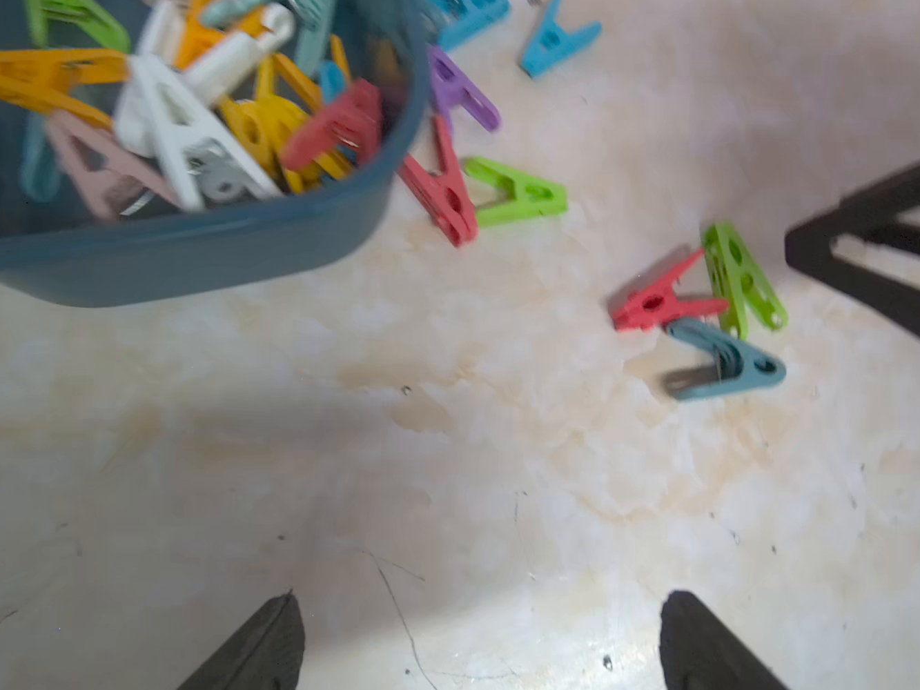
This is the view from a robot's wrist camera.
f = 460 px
alignment move for the green clothespin seen at (x=738, y=280)? I need it in centimeters.
Answer: Just 13 cm right and 2 cm up.
How far are you from the red clothespin seen at (x=439, y=191)? Measure from the fingertips. I need it in centimeters.
Answer: 16 cm away.
5 cm forward along the gripper axis — would that still leave it short of the grey-blue clothespin seen at (x=752, y=369)? Return a boolean.
Answer: true
From the wrist camera, does the grey-blue clothespin seen at (x=752, y=369) show up left or right of the gripper?
Answer: Should be right.
if the hand moves 8 cm straight ahead, does it still fall short of the green clothespin seen at (x=738, y=280)
Return a boolean.
Answer: true
